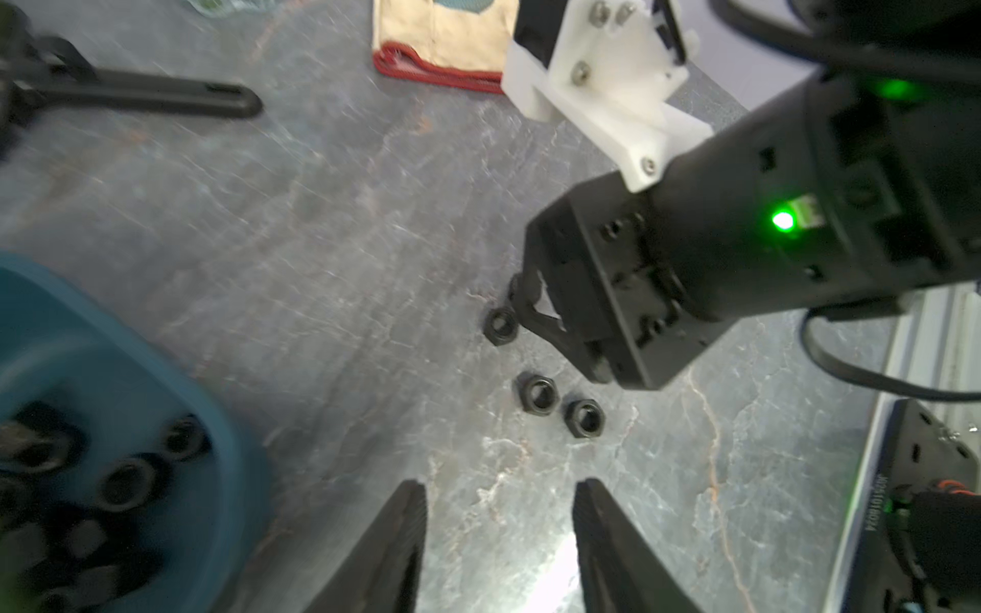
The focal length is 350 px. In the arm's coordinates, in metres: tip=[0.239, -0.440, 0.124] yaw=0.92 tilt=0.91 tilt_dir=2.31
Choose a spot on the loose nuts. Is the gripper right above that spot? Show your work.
Loose nuts: at (540, 392)
Going straight down, the gripper lands at: (451, 481)
Offset right in the picture ≈ 0.053 m
Offset up in the picture ≈ 0.046 m
Picture right, in the arm's axes = (cos(yaw), sin(yaw)) = (cos(0.92), sin(0.92)) = (0.606, 0.796)
Picture up, in the arm's axes = (-sin(yaw), cos(yaw)) = (-0.796, 0.606)
Move = offset right × picture right + offset up × picture up = 0.053 × (0.606, 0.796) + 0.046 × (-0.796, 0.606) = (-0.004, 0.070) m
Target = tip + move = (0.239, -0.440) + (-0.004, 0.070) = (0.235, -0.370) m
Distance to move = √((-0.004)² + 0.070²) = 0.070 m
Lined up (within 0.02 m)? 0.070 ≥ 0.02, so no
